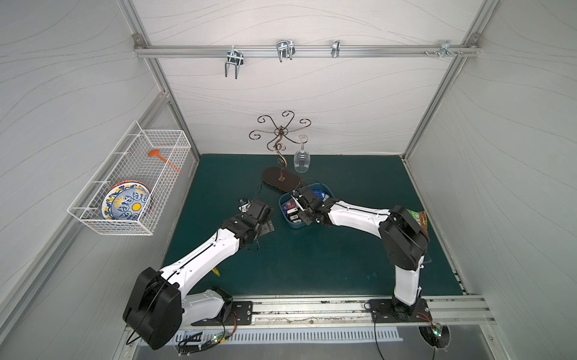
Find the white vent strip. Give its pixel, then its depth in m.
(245, 335), 0.715 m
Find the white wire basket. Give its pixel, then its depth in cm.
(132, 190), 63.1 cm
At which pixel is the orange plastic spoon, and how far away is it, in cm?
(154, 152), 79.4 cm
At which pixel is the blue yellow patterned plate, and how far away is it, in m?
(125, 200), 0.632 m
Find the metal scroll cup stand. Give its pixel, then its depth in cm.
(282, 178), 111.1 cm
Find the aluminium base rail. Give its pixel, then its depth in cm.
(279, 311), 76.2 cm
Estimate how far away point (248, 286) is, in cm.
84.7
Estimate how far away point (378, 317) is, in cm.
74.1
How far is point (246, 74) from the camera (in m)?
0.90
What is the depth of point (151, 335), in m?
0.40
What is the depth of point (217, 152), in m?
1.26
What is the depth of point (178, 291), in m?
0.41
